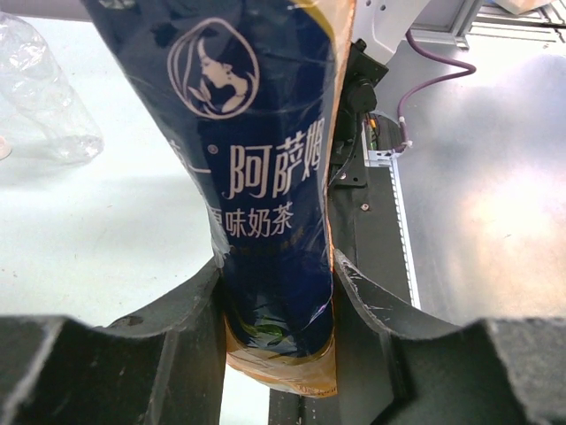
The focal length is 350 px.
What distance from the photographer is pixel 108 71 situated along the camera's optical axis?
552 millimetres

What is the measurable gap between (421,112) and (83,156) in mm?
502

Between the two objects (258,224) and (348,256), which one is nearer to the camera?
(258,224)

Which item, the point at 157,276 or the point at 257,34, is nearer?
the point at 257,34

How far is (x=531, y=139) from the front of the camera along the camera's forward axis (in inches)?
20.96

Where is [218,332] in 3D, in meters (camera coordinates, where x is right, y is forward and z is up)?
(-0.022, 0.111, -0.038)

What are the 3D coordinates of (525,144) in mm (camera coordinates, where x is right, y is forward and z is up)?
(368, 526, 108)

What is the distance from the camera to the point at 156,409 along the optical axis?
0.213ft

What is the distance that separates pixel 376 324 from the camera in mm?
72

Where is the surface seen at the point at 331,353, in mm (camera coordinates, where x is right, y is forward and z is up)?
(17, 127, -51)

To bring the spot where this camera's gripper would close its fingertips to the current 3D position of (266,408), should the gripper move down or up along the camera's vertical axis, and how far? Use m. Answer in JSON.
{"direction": "down", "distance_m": 0.165}

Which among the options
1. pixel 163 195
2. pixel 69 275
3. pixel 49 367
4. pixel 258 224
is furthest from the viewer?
pixel 163 195

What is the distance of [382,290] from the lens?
9.8 cm

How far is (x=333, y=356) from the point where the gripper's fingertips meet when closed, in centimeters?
4.5

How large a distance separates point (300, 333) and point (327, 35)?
0.293ft

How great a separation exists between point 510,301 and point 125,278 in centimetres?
43.8

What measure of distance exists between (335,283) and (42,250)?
0.400 meters

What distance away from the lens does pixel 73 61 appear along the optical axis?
560 millimetres

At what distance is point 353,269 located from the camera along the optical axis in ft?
0.389

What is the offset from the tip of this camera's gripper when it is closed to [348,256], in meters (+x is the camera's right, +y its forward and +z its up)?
(0.075, 0.259, -0.031)

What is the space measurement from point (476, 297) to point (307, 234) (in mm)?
375

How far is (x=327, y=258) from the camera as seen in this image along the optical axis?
0.114 meters

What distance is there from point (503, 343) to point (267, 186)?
6.0 cm

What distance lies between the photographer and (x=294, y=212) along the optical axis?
0.091 metres

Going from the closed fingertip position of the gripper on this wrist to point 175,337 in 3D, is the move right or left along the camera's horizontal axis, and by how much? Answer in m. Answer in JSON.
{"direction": "left", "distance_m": 0.020}

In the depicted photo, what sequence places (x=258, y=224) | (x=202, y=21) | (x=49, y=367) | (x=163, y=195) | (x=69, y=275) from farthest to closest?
(x=163, y=195)
(x=69, y=275)
(x=258, y=224)
(x=202, y=21)
(x=49, y=367)

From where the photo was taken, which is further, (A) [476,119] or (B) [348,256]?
(A) [476,119]
